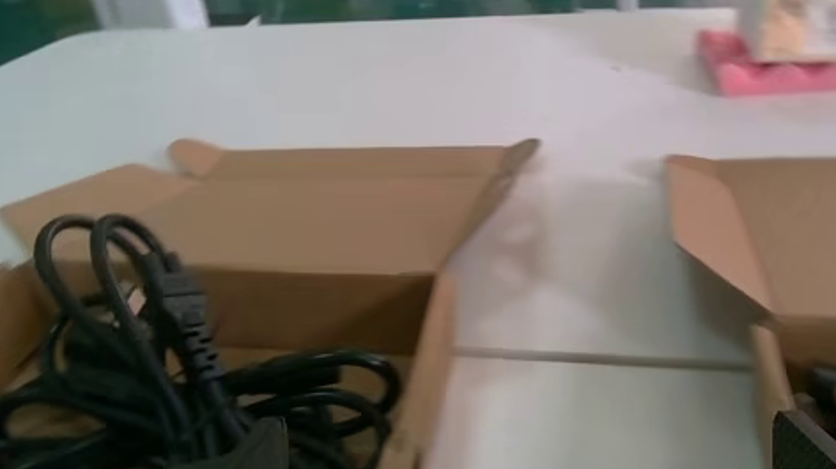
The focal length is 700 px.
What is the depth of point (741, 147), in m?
0.513
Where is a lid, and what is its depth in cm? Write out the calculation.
Position in the image: (383, 211)
Edge pixels: (7, 206), (493, 209)
Size in the image = √((493 − 7)² + (209 − 206)²) = 486 px
Actual size ≈ 28.9 cm
Distance = focal length × actual size / size in the image = 700 × 28.9 / 486 = 41.6 cm
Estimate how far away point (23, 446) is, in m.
0.301
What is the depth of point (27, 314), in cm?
37.1
